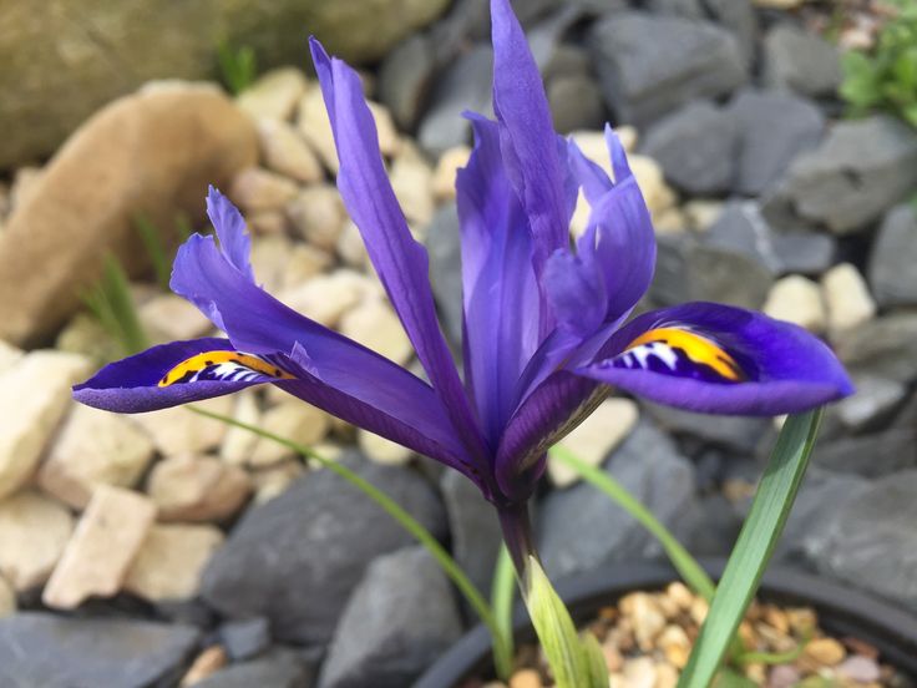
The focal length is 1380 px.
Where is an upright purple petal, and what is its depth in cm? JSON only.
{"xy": [389, 233], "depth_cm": 12.5}
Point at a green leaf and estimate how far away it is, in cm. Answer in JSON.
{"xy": [404, 524], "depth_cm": 17.2}
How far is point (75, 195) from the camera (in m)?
0.240
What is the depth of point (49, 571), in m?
0.209
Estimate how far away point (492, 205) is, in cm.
13.5
